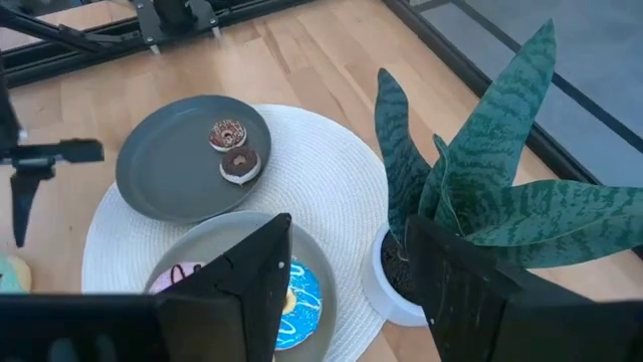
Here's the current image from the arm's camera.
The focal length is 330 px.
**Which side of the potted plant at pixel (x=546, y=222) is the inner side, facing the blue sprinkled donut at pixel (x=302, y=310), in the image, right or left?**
left

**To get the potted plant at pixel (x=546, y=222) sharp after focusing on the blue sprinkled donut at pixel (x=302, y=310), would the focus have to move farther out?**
no

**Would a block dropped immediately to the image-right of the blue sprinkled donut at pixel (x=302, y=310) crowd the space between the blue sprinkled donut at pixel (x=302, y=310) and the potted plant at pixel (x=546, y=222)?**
yes

